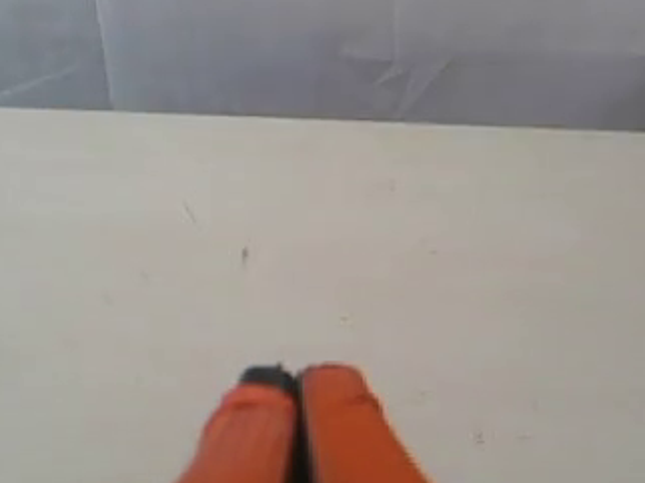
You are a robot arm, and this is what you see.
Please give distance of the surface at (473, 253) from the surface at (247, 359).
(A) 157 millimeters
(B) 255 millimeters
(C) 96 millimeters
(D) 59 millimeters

(A)

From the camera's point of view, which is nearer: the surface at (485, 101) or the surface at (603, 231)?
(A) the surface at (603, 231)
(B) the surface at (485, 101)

(A)

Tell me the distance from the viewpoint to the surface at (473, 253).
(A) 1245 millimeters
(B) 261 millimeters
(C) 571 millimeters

(C)

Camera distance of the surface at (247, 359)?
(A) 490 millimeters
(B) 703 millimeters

(A)

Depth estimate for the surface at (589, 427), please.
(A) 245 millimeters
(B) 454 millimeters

(B)

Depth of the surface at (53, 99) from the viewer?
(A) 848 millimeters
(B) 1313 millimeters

(A)

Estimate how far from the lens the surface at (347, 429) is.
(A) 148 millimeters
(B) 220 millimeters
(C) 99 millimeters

(C)

